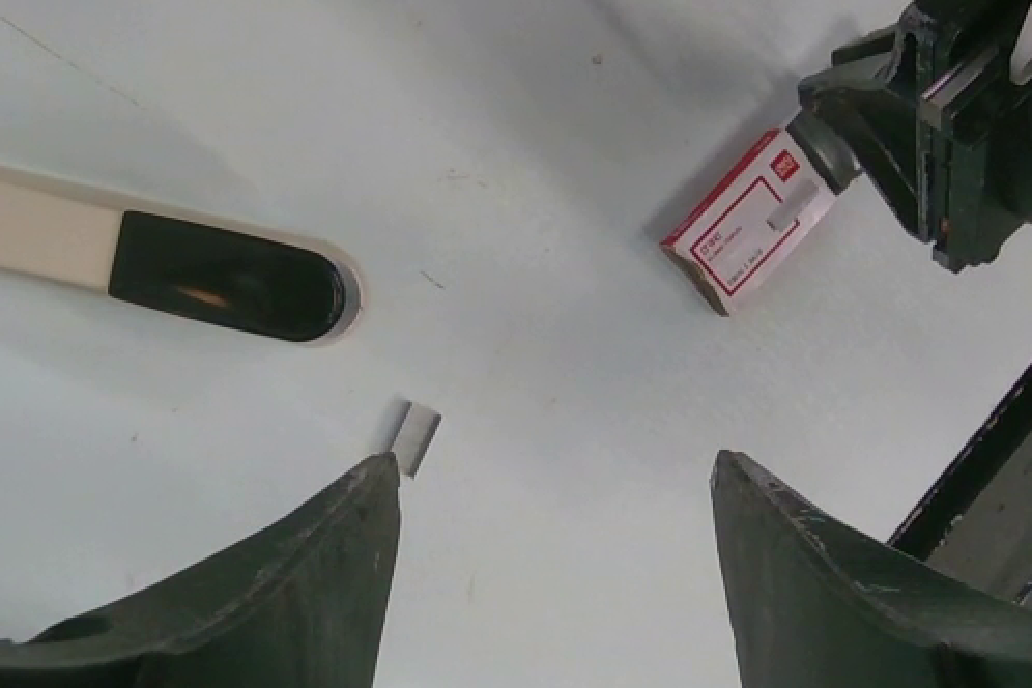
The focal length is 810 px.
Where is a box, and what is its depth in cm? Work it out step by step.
Location: (769, 202)
Edge pixels: (694, 283), (810, 160)
Size in the image = sqrt((810 - 694)^2 + (283 - 160)^2) = 169 px
True size: about 6.9 cm
Distance from the camera = focal length * true size / size in the image = 810 * 6.9 / 169 = 33.1 cm
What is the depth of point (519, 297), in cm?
30.5
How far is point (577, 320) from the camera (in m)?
0.313
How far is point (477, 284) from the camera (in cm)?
29.9
